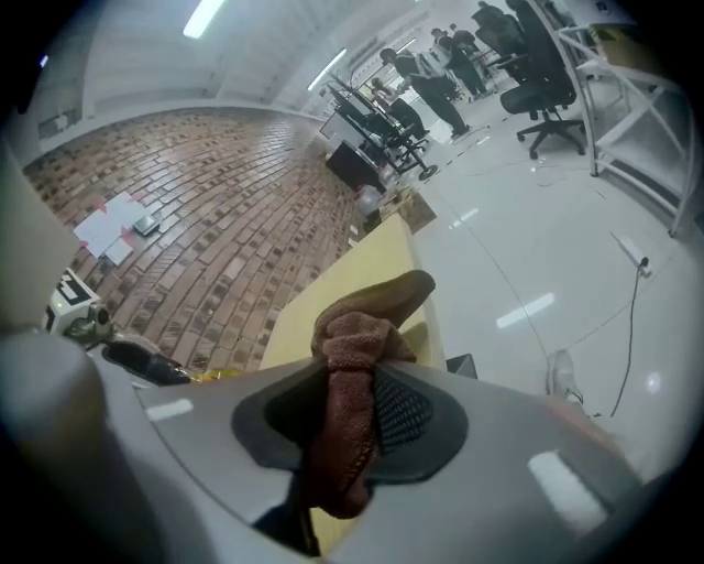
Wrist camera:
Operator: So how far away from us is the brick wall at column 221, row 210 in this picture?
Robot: roughly 688 mm
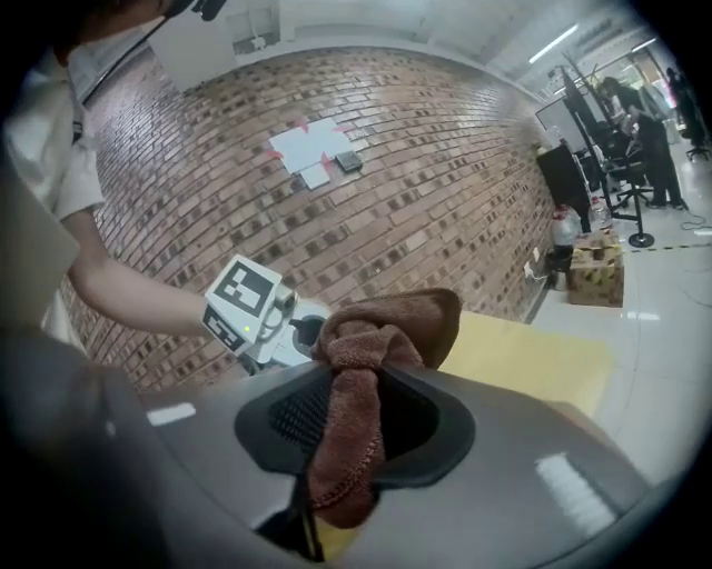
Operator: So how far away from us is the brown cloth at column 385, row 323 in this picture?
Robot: roughly 114 mm
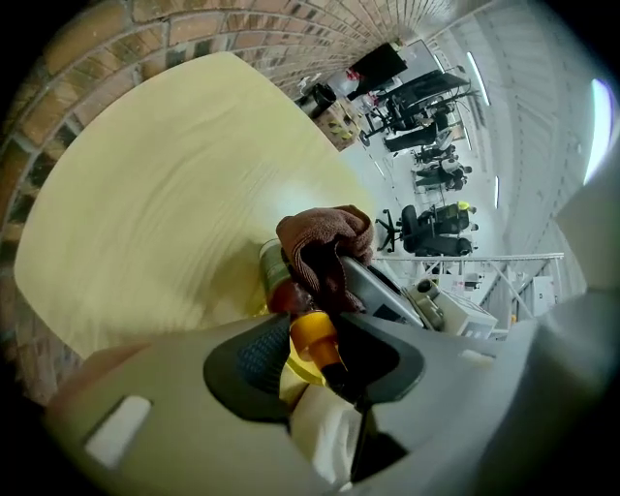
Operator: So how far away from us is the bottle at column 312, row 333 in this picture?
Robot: roughly 81 mm
